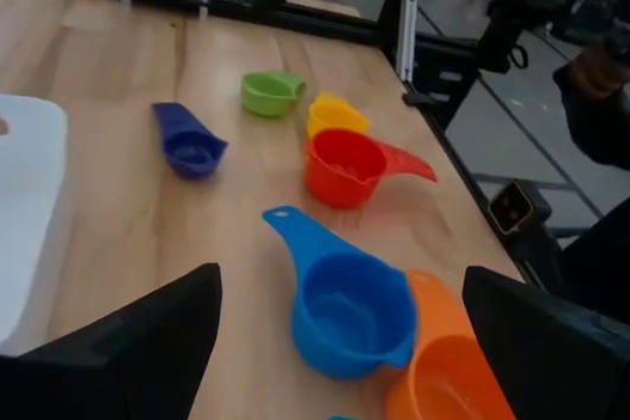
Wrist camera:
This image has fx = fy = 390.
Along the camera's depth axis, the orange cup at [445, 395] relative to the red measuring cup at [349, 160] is closer.
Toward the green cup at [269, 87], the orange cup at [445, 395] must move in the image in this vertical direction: up.
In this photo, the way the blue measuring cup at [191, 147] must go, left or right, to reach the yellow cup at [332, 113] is right.
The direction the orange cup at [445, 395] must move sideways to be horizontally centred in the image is left.
